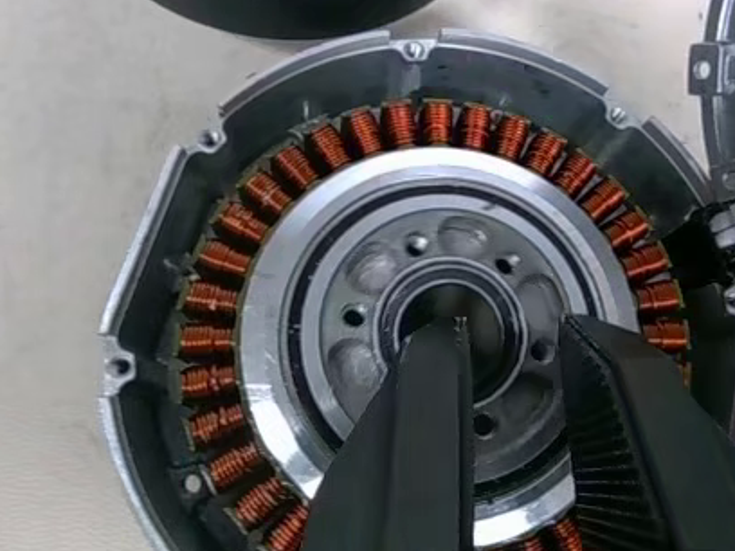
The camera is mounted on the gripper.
The spot at (x=570, y=258) — depth in cm?
about 10.6 centimetres

What's the depth of the spot at (x=660, y=76) in this frame in cm?
about 13.9 centimetres

Please tell me whether the spot at (x=633, y=377) or the spot at (x=148, y=503) is farther from the camera.
the spot at (x=148, y=503)

In the actual world, the spot at (x=465, y=171) is how far from the spot at (x=633, y=377) in cm?
about 4.7 centimetres

Is the camera more than 6 centimetres away from the spot at (x=465, y=171)? (Y/N)
Y

Could you estimate how far the spot at (x=555, y=269) is from the camera in cm?
about 10.6 centimetres

